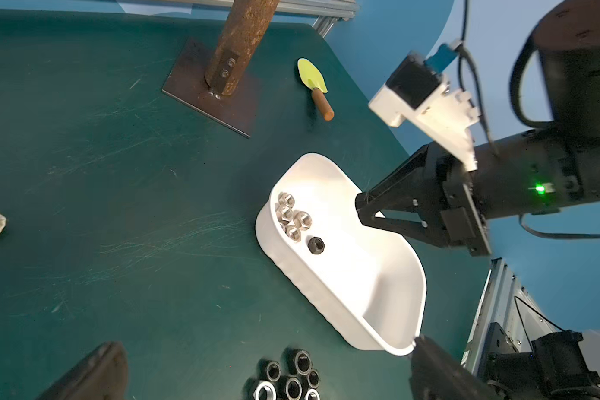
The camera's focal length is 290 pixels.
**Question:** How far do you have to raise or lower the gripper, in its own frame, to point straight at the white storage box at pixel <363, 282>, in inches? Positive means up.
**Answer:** -9.1

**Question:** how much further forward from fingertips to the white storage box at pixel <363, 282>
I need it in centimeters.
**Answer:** 24.9

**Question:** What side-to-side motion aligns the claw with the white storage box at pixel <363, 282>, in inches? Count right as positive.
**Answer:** +5.5

